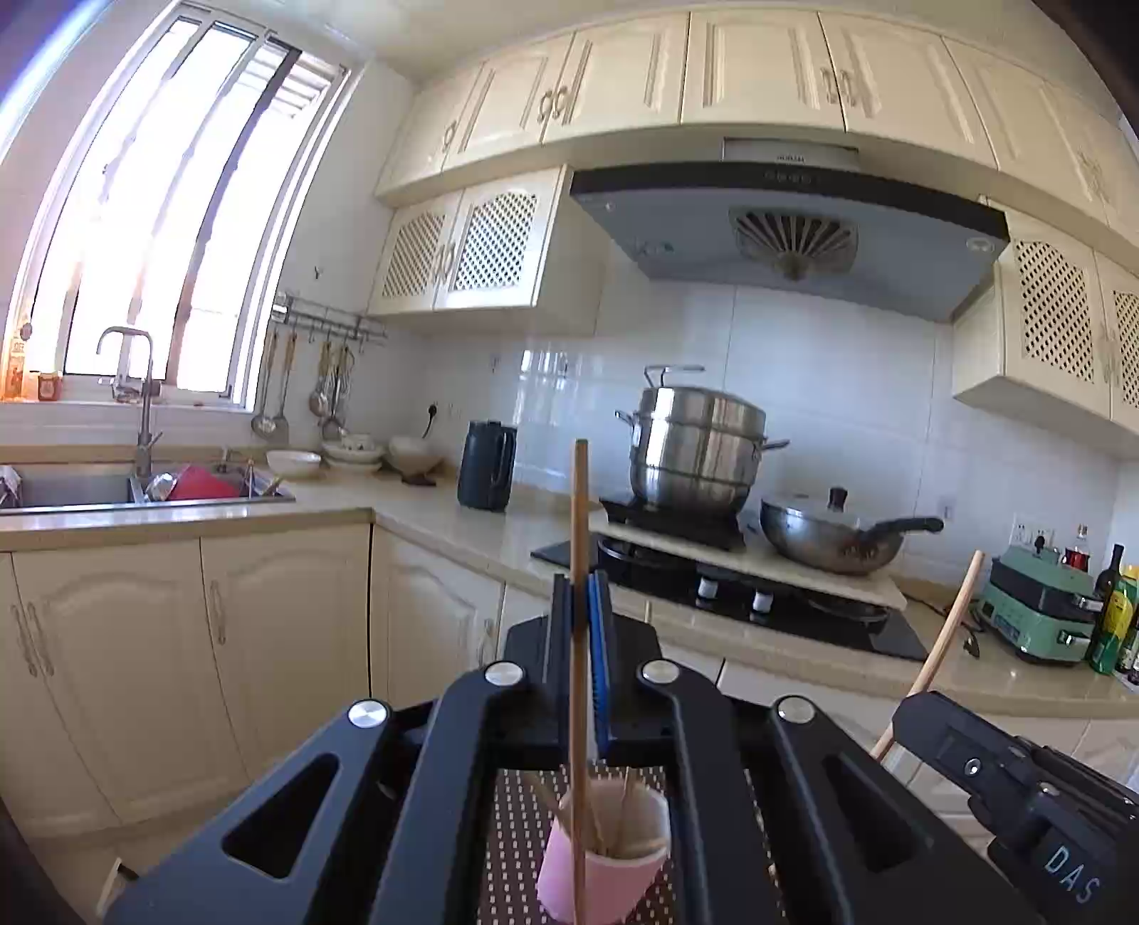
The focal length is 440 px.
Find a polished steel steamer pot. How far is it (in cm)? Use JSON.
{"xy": [697, 441], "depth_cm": 80.4}
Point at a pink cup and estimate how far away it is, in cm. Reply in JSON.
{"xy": [642, 804], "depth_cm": 24.1}
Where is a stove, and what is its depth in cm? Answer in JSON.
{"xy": [749, 598], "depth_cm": 72.8}
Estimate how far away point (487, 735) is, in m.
0.065
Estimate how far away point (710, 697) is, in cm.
7.2
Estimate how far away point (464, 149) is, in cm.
102.9
